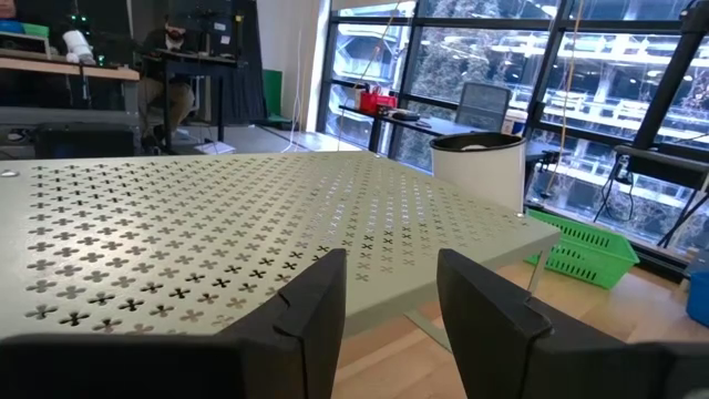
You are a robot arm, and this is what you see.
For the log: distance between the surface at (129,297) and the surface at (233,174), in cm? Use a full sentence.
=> The real-world distance between the surface at (129,297) and the surface at (233,174) is approximately 15.8 centimetres.
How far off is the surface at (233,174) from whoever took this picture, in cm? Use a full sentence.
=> Measured from the camera, the surface at (233,174) is 27.4 centimetres away.
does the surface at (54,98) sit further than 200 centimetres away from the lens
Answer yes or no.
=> Yes.
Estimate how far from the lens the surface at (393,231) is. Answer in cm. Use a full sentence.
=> From where the picture was taken, the surface at (393,231) is about 22.0 centimetres away.
